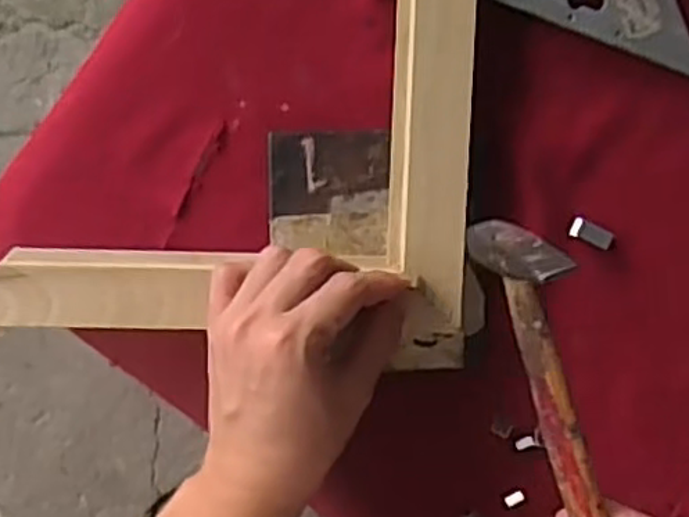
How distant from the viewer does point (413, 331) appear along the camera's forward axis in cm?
47.4

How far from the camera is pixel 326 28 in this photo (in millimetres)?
457

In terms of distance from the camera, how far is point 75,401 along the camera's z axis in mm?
1198

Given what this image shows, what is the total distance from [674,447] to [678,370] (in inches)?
1.71

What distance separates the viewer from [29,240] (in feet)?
1.492

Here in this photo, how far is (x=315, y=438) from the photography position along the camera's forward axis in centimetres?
39.7

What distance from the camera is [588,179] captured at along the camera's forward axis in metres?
0.483

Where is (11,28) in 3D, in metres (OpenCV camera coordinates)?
(-0.452, -0.311, 1.154)

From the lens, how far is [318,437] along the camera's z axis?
0.399 metres

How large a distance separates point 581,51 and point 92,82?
0.852 feet

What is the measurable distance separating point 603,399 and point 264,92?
252mm

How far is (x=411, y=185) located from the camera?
45.2 cm

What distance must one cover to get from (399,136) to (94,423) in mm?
884

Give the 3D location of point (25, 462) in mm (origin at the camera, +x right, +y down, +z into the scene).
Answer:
(-449, 285, 1194)

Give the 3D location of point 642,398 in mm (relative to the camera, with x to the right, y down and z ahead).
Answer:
(165, 78, 497)

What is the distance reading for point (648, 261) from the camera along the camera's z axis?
49.0 cm

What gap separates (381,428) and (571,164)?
0.589 feet

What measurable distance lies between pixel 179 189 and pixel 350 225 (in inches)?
3.65
